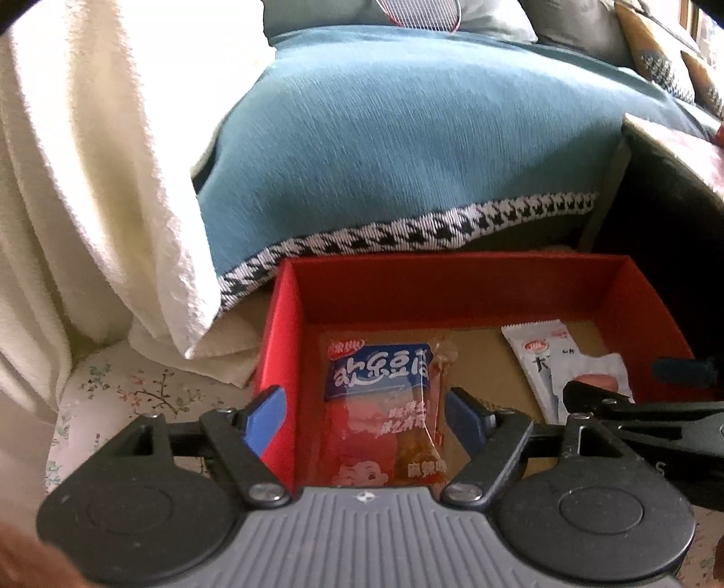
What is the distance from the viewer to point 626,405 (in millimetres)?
106

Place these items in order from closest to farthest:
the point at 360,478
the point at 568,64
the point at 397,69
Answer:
1. the point at 360,478
2. the point at 397,69
3. the point at 568,64

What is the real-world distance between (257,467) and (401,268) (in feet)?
0.579

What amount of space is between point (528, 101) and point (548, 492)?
25.8cm

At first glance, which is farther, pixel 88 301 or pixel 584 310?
pixel 584 310

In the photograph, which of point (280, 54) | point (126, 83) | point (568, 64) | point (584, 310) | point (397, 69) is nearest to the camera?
point (126, 83)

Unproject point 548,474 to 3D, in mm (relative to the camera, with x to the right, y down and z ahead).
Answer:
(41, 36, 60)

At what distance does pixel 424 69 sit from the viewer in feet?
0.645

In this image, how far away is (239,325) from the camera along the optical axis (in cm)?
24.3

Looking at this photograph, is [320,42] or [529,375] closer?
[529,375]

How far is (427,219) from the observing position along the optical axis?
204mm

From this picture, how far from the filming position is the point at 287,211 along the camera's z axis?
19.4 cm

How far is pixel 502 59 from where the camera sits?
25.9 cm

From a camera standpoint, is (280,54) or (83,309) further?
(280,54)

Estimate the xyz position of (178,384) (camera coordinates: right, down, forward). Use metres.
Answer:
(-0.144, 0.055, 0.230)

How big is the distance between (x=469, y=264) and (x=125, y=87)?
23.4 centimetres

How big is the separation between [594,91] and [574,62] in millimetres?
301

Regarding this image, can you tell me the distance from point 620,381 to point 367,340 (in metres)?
0.199

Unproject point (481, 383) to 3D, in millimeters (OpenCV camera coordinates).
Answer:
(84, 50, 228)

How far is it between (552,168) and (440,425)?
215mm

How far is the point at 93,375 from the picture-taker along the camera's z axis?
0.758 feet

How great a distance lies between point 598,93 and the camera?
0.218 meters

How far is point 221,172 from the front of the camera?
0.592ft
